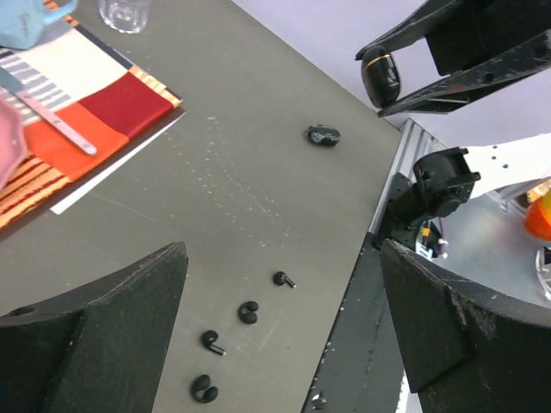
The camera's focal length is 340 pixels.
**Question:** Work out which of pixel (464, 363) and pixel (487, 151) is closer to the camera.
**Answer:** pixel (464, 363)

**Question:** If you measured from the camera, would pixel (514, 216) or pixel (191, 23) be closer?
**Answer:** pixel (191, 23)

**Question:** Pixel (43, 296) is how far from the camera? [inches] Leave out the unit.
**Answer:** 12.5

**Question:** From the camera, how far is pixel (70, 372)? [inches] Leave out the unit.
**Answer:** 2.7

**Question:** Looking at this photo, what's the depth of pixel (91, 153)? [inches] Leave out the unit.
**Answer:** 15.7

